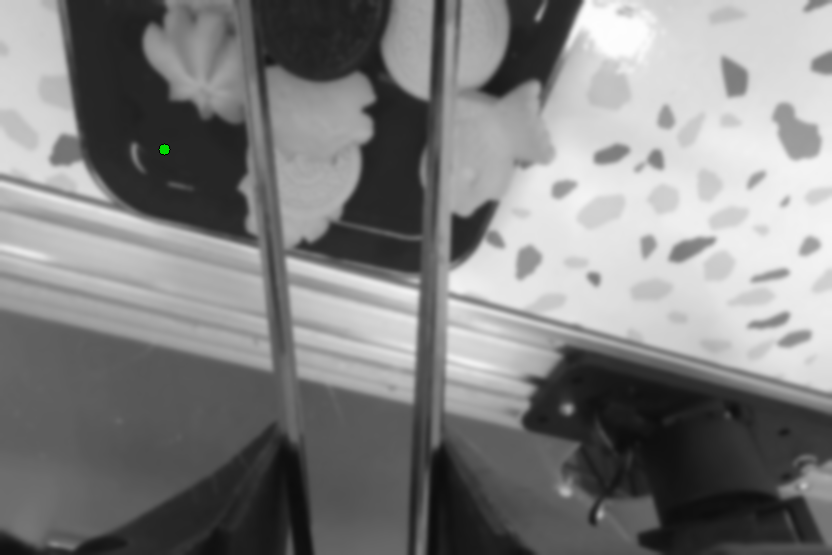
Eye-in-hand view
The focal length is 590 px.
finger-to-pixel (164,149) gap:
170 mm
